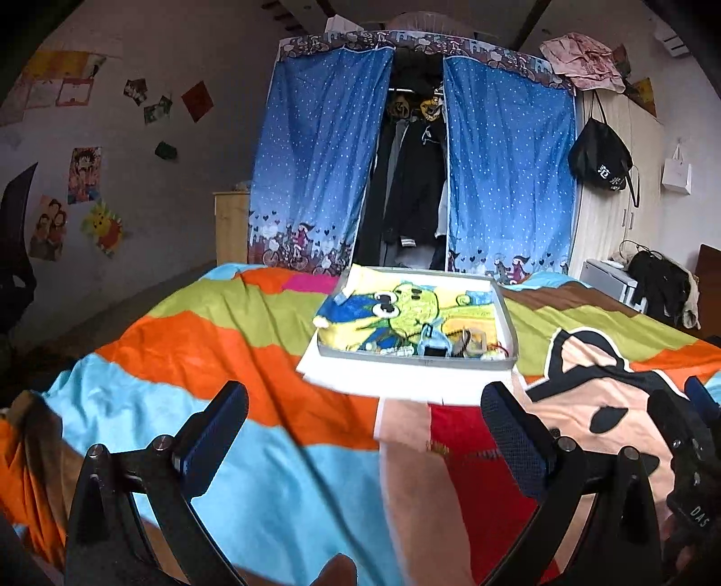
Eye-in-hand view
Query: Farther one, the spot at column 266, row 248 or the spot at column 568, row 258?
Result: the spot at column 266, row 248
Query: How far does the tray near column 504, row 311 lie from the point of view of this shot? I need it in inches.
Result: 19.9 inches
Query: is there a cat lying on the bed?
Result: no, there's no cat on the bed.
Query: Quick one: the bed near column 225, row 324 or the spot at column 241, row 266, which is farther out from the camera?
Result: the spot at column 241, row 266
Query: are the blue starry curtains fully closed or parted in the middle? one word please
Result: parted
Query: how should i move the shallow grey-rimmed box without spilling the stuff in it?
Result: hold it by opposite sides and keep it level as you lift it.
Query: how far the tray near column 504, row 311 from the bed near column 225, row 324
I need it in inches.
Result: 22.0 inches
